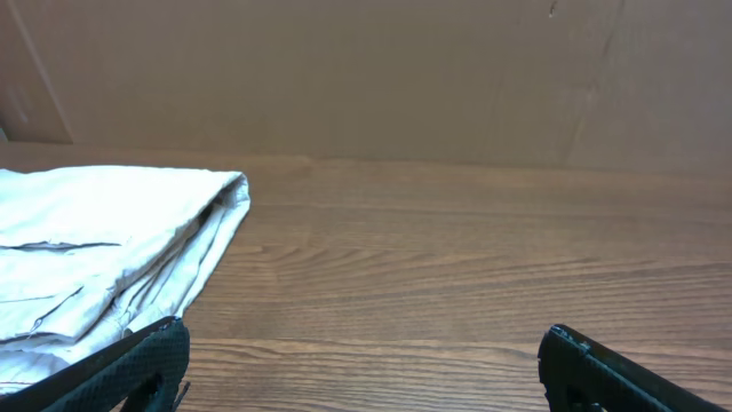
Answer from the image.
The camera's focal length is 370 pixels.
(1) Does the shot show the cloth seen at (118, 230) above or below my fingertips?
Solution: In the shot, the cloth seen at (118, 230) is above the fingertips.
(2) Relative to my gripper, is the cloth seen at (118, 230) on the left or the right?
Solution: I'm going with left.
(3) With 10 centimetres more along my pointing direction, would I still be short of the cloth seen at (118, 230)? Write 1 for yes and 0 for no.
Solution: 1
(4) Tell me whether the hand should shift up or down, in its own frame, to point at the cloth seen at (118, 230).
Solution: Move down.
